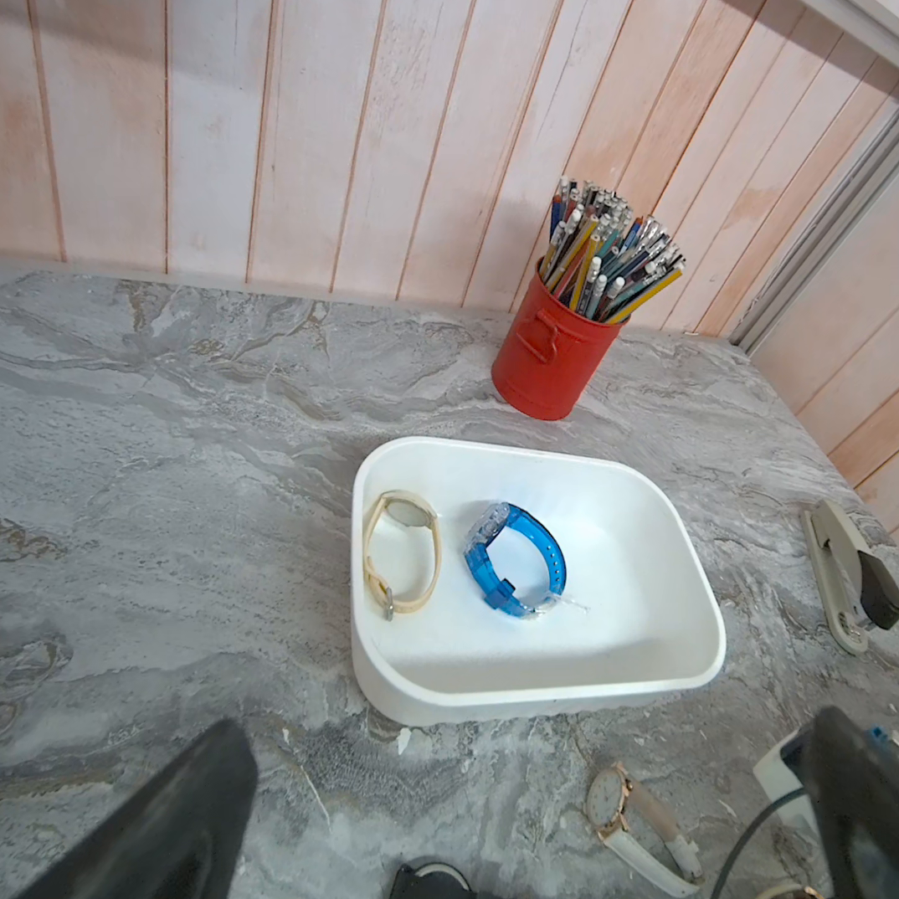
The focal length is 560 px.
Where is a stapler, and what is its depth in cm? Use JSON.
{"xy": [840, 552], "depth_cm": 54.3}
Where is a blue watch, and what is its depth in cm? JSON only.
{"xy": [506, 515], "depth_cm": 39.7}
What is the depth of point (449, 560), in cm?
39.2
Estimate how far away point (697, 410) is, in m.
0.662
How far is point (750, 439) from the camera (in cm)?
66.9
